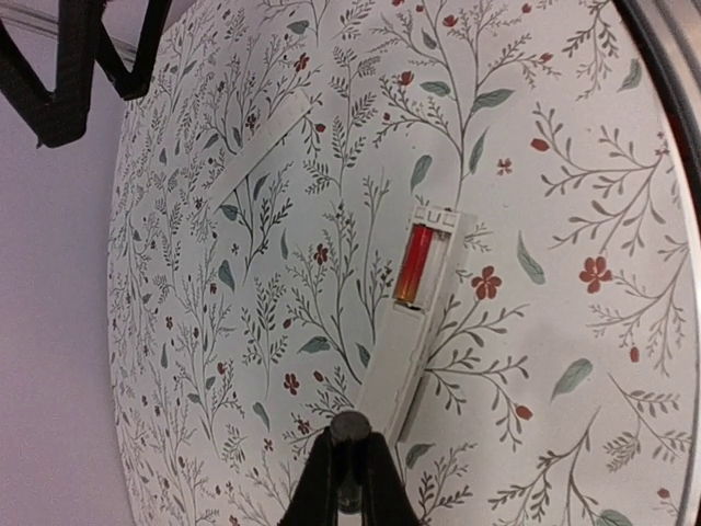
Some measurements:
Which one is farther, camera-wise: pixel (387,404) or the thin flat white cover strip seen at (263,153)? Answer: the thin flat white cover strip seen at (263,153)
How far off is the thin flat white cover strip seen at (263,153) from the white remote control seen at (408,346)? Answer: roughly 8.4 inches
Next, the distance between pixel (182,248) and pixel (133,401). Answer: roughly 10.3 inches
